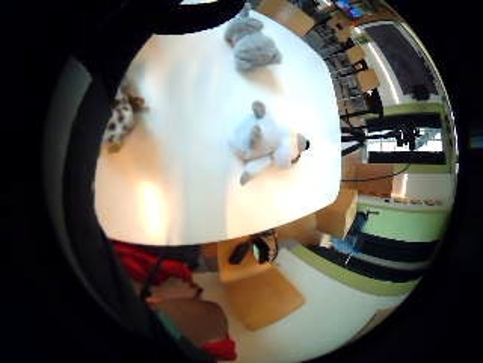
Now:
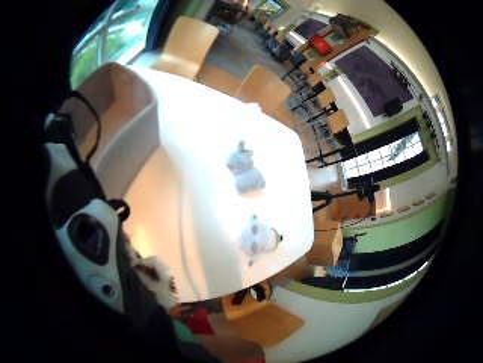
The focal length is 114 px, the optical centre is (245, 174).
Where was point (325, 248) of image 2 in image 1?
[338, 214]
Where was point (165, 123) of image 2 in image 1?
out of view
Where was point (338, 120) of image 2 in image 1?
[368, 78]
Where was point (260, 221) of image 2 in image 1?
[270, 114]
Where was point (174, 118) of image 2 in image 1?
out of view
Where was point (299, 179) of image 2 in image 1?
[327, 98]
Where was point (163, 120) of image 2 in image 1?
out of view
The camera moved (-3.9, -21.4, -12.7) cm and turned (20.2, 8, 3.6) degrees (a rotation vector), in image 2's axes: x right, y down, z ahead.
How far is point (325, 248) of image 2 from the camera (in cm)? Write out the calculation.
Same point in image 1: (338, 214)
Lens distortion: too large to triangulate
Depth by eye ≈ 124.8 cm
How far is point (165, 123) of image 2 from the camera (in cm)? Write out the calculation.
Same point in image 1: out of view, so can't triangulate
Depth by eye ≈ 27.1 cm
